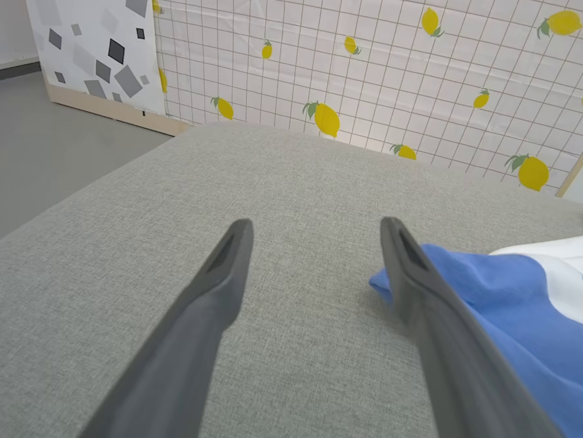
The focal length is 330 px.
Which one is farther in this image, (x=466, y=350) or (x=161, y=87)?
(x=161, y=87)

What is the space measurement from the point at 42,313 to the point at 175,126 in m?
1.02

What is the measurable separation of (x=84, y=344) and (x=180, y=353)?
6.43 inches

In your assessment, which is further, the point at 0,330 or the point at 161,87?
the point at 161,87

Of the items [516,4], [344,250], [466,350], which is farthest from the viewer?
[516,4]

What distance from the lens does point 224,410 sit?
0.560ft

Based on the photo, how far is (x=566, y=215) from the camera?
34.9cm

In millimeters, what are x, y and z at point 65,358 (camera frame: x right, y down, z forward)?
(-127, 79, 186)

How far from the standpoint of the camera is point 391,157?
1.428ft

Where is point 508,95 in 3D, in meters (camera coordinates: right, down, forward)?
(0.535, -0.305, 0.754)

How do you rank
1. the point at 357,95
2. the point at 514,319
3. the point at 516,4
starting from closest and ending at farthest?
the point at 514,319, the point at 516,4, the point at 357,95

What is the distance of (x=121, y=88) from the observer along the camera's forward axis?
3.645ft

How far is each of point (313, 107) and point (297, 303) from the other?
0.81m

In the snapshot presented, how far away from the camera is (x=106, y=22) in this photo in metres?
0.99

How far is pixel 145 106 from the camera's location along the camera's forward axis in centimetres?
112.3

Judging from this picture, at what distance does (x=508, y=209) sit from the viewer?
34.2cm

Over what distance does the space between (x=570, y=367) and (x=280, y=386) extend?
0.525ft

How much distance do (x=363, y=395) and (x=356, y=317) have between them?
49 mm

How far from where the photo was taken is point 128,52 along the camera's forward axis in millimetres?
1022

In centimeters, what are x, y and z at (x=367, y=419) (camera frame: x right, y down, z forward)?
(4.0, 10.5, 17.1)

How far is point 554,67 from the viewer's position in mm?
692

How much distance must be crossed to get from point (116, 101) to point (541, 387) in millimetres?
1341

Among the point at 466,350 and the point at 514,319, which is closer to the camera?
the point at 466,350
